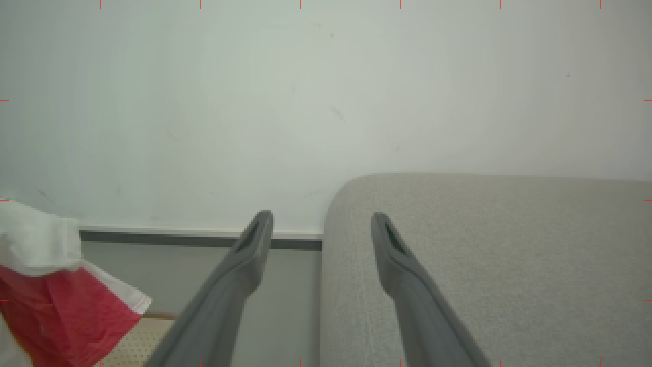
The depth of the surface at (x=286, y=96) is 23.3 inches.
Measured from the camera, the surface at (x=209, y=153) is 26.3 inches away.
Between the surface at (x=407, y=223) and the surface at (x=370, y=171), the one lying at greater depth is the surface at (x=370, y=171).
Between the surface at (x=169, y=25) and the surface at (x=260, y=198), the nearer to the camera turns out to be the surface at (x=169, y=25).
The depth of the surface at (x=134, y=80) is 22.8 inches.
